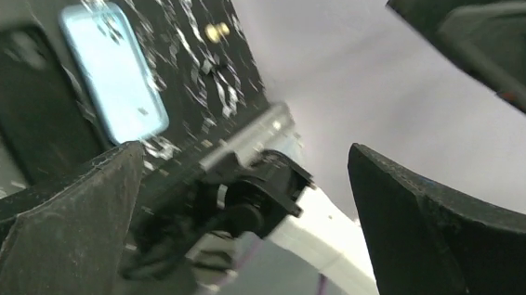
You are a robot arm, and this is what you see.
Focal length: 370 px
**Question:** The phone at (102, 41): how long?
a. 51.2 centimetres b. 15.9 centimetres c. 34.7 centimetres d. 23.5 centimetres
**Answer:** b

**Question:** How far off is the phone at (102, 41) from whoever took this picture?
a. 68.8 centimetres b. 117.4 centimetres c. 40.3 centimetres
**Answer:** c

